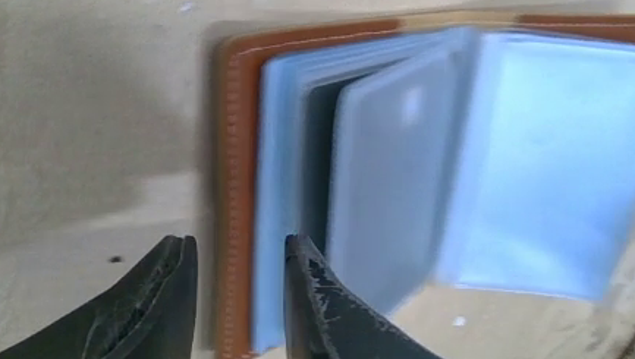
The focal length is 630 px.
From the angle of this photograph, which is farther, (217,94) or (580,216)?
(580,216)

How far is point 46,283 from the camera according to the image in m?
0.153

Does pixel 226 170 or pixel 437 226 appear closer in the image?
pixel 226 170

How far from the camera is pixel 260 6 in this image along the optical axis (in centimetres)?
15.2

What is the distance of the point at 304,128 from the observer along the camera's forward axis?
0.161 meters

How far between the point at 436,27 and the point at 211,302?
105 millimetres

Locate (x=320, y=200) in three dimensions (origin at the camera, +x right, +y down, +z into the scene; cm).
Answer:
(0.0, 0.5, 17.5)

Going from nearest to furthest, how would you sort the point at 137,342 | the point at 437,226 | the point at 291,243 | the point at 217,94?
the point at 137,342 < the point at 291,243 < the point at 217,94 < the point at 437,226

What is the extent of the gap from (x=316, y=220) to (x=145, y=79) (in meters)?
0.062

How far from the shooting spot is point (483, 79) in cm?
19.3

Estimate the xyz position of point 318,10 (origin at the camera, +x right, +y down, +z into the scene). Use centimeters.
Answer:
(0.0, -4.4, 16.3)

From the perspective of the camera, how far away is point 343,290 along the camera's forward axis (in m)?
0.106

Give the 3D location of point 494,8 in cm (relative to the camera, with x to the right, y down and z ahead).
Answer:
(5.6, -5.4, 20.0)

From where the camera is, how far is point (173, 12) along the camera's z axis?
140 millimetres

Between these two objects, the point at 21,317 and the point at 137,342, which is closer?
the point at 137,342

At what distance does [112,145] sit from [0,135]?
2.5 centimetres

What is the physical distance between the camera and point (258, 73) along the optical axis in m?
0.151

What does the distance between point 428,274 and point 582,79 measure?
8.0cm

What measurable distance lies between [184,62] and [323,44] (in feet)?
0.119

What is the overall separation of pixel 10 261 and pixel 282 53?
0.082 metres

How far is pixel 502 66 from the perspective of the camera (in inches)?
7.53

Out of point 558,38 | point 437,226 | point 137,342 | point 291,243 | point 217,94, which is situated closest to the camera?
point 137,342

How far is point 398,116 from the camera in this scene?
0.173 meters
